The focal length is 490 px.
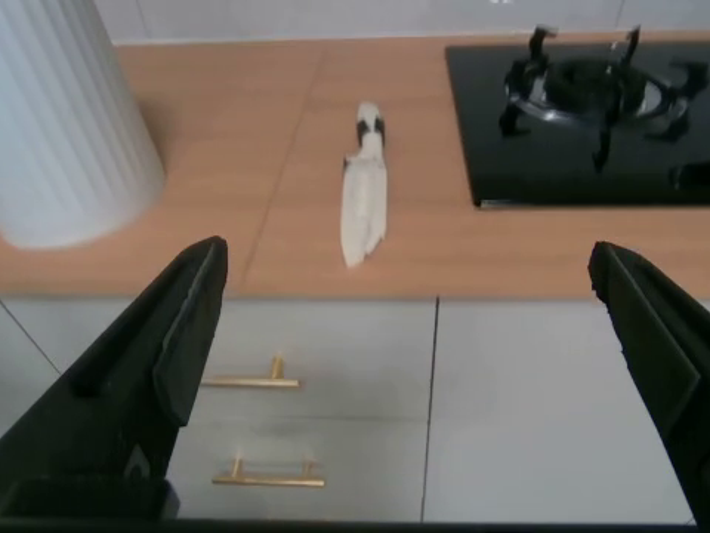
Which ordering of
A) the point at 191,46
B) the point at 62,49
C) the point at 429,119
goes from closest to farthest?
the point at 62,49, the point at 429,119, the point at 191,46

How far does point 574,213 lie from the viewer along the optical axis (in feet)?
1.353

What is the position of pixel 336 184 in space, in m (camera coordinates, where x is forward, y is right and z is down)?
(0.449, -0.017, -0.076)

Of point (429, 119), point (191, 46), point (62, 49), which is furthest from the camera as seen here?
point (191, 46)

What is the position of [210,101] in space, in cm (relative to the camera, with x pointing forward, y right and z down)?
(58.4, -17.3, -19.9)

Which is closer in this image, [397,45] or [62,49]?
[62,49]

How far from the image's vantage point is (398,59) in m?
0.637

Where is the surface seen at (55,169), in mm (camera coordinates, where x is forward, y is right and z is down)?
(393, -240, -78)

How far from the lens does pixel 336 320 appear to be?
0.438 m

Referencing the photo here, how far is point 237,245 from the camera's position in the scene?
0.410 m

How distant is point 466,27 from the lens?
774 millimetres

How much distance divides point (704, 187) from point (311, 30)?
63.6 centimetres

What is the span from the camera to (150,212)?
0.453 metres

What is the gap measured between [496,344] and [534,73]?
35.1 cm

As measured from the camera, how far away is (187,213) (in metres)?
0.443

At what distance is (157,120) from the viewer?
559 millimetres

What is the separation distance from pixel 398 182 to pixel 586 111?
244 mm

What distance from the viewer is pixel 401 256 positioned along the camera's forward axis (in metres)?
0.394

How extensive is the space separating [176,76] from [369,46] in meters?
0.264

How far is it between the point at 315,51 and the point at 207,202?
34.5 cm

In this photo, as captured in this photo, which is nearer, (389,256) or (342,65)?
(389,256)

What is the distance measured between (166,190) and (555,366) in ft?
1.359
